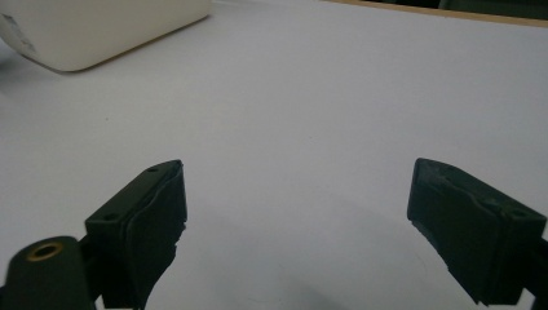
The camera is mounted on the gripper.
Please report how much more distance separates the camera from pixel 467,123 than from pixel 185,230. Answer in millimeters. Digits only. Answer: 56
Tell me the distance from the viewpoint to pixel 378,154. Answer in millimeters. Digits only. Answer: 195
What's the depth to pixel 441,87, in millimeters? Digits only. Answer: 254
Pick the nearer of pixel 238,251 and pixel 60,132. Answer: pixel 238,251
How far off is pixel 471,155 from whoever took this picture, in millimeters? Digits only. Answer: 190
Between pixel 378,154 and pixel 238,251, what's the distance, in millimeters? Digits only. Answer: 114
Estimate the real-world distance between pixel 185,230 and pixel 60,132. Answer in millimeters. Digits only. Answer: 163
